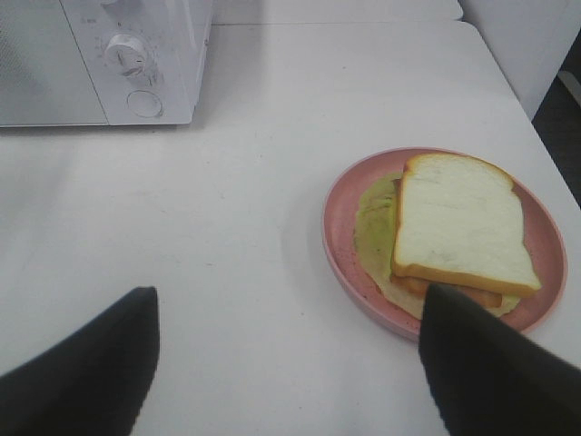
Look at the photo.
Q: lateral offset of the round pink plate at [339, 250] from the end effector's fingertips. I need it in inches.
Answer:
Just about 2.0 in right.
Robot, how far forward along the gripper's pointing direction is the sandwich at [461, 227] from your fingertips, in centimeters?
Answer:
About 24.3 cm, forward only.
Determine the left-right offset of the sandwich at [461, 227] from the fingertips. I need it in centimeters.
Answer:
Maybe 14.8 cm right.
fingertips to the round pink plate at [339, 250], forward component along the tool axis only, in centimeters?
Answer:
About 27.2 cm.
